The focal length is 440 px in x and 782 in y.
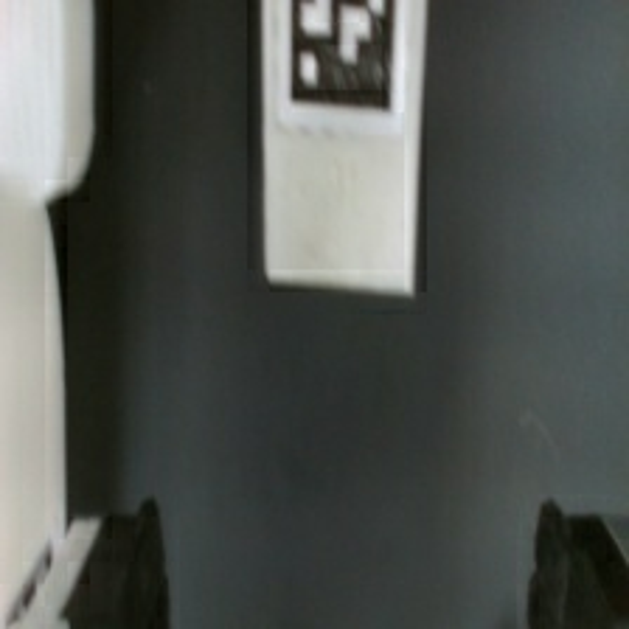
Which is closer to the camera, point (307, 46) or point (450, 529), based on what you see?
point (307, 46)

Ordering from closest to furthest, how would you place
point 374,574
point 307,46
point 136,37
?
point 307,46 < point 136,37 < point 374,574

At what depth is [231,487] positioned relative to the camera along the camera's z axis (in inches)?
5.14

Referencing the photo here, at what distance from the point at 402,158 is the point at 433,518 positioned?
6.8 cm

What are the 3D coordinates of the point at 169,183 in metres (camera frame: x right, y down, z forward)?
(-0.040, -0.019, 0.118)

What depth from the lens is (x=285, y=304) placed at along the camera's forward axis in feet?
0.403

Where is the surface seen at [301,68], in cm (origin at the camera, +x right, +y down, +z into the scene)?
(-0.3, -2.7, 8.9)

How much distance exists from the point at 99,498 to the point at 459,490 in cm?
10.6

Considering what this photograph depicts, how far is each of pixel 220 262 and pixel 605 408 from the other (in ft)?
0.362

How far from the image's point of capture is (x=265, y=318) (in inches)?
4.86

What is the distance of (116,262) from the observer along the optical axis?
121 millimetres

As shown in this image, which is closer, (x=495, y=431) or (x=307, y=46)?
(x=307, y=46)

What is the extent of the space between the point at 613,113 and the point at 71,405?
154 millimetres

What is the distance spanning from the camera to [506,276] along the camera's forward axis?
12.1 cm

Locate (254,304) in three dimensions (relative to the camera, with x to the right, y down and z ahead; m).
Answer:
(-0.018, -0.001, 0.123)

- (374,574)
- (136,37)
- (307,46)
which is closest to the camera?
(307,46)

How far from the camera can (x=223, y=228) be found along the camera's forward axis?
12.0 cm

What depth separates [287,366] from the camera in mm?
125

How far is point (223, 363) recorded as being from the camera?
125mm

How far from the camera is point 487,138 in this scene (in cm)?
11.6

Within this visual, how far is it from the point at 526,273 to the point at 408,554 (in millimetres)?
56

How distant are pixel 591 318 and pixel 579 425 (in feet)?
0.058
